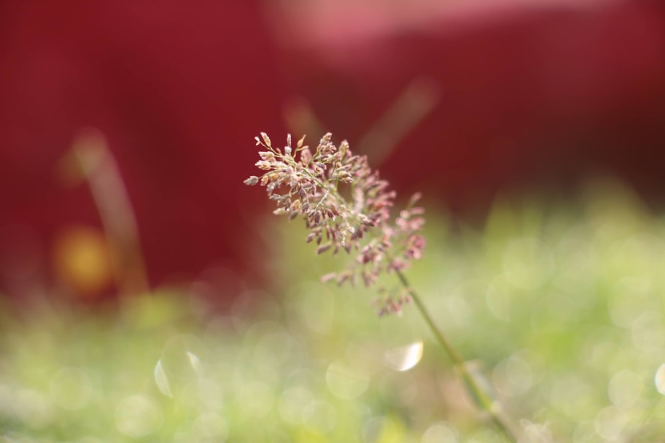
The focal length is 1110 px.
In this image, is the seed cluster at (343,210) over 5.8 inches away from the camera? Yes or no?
yes
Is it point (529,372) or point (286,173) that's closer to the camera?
Checking point (529,372) against point (286,173), the one with less depth is point (286,173).
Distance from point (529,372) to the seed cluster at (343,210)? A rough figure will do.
Point (529,372) lies at a distance from the seed cluster at (343,210) of about 5 inches.
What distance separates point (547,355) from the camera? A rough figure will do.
The photo places point (547,355) at a depth of 14 inches.
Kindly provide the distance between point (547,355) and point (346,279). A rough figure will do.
Measured point to point, point (547,355) and point (346,279) are 5 inches apart.
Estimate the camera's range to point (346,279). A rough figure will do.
The distance from the camera to point (346,279) is 10 inches.
